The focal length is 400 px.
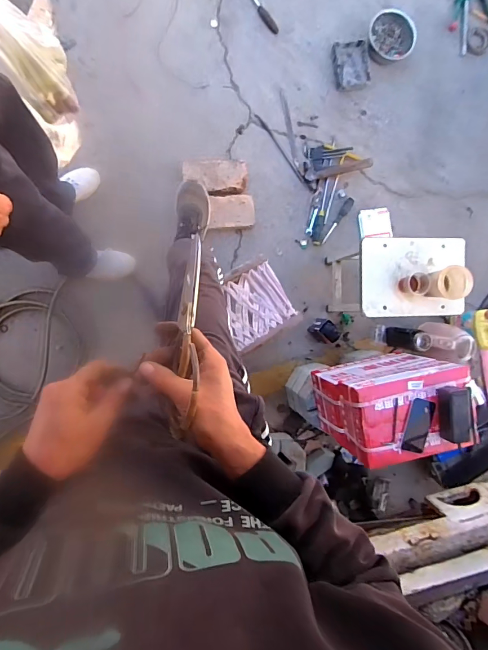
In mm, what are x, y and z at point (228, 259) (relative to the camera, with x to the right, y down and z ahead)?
(-54, -229, 1388)

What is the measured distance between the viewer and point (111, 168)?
1.395 meters

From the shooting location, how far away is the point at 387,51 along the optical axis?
1.453m

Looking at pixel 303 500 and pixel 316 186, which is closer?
pixel 303 500

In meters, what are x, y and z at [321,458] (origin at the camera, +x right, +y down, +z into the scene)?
(0.289, 0.499, 1.474)

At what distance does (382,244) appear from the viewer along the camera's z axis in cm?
113.6

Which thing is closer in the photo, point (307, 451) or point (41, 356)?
point (41, 356)

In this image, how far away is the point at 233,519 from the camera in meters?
0.351

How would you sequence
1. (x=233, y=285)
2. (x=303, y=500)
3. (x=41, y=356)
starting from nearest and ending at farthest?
(x=303, y=500) < (x=233, y=285) < (x=41, y=356)

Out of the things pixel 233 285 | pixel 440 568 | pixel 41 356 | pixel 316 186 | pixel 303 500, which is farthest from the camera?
pixel 316 186

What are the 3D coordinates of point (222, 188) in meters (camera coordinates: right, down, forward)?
(-0.073, -0.469, 1.361)

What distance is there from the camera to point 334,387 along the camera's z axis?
106.9 cm

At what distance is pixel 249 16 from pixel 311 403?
1366 mm

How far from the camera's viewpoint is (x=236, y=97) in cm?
140.3

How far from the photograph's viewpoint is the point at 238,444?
396mm

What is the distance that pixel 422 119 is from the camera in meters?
1.507

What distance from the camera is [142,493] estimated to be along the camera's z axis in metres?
0.379

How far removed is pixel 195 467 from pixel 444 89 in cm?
170.3

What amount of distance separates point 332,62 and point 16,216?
126.8 cm

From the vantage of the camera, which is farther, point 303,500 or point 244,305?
point 244,305

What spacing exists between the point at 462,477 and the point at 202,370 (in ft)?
5.200

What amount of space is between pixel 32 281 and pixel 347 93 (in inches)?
51.51

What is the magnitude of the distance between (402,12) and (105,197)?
127.9 cm
